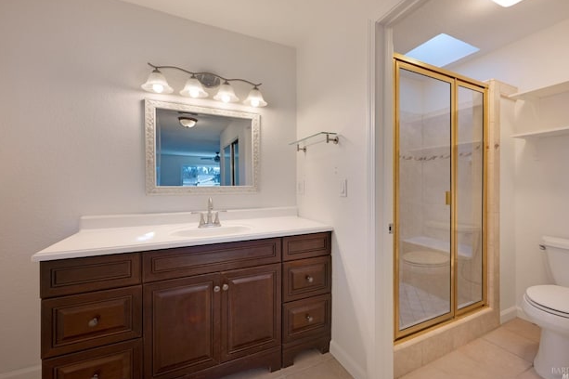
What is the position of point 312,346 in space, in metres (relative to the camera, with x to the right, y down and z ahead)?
(0.19, 1.05, 1.60)

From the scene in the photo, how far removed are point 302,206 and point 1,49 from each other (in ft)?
7.03

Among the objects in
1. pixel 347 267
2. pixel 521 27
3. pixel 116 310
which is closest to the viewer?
pixel 116 310

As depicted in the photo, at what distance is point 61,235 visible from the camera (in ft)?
4.88

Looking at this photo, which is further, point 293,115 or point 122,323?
point 293,115

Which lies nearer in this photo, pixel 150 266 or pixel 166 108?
pixel 150 266

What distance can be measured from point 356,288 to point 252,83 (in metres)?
1.74

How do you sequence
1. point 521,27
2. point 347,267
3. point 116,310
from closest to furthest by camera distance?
point 116,310 → point 347,267 → point 521,27

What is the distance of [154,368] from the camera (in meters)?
1.22

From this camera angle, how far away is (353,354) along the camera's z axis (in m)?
1.46

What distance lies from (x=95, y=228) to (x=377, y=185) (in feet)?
5.74

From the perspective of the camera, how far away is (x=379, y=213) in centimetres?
130

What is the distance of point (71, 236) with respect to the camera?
1.44 meters

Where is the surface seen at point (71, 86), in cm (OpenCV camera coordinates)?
(-135, -65, 151)

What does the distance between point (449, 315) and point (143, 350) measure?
2.02m

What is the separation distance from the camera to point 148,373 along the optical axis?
121cm

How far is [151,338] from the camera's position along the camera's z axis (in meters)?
1.21

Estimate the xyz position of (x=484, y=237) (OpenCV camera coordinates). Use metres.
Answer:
(1.68, 0.40, 1.97)

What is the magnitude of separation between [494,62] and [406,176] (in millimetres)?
1421

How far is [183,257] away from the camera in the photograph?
4.15 feet

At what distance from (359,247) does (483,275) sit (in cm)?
139

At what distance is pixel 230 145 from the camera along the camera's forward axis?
6.39 ft

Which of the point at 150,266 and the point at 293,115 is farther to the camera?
the point at 293,115
